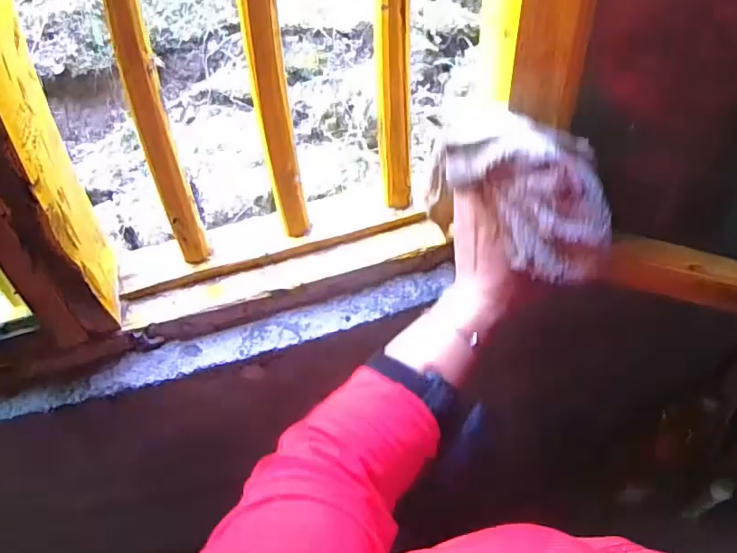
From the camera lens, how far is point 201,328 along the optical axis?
1.730ft

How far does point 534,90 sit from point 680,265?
220mm

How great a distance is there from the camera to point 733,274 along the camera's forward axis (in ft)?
1.40

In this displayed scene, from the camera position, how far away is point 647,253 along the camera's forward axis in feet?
1.53

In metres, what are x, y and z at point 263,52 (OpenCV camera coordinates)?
(-0.087, -0.164, 0.399)

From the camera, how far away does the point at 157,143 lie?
0.42 m

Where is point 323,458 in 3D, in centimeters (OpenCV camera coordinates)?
(-3.3, 11.4, 34.0)

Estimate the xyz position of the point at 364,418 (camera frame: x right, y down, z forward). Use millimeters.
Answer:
(-6, 92, 357)

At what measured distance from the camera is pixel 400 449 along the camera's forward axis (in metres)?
0.36

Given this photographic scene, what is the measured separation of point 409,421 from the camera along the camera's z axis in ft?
1.20

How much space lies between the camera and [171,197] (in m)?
0.47

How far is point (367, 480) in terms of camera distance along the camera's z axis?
341 mm

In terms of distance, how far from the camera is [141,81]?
383mm
